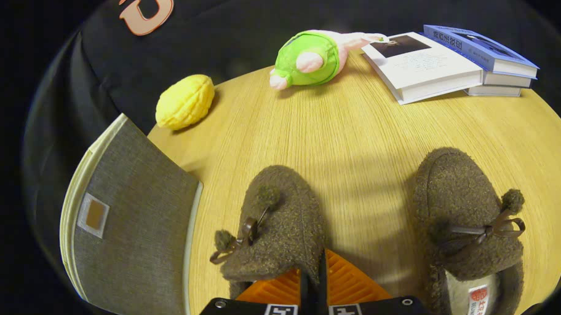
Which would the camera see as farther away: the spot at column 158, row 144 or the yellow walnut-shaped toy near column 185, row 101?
The spot at column 158, row 144 is the farther one.
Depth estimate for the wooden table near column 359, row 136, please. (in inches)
The camera is 9.9 inches from the wooden table near column 359, row 136.
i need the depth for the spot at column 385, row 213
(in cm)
16.9 centimetres or so.
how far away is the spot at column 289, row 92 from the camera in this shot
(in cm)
I'd estimate 40.3 centimetres.
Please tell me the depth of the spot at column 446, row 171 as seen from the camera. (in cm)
The depth is 11.4 centimetres.
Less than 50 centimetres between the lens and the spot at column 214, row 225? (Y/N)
Y.
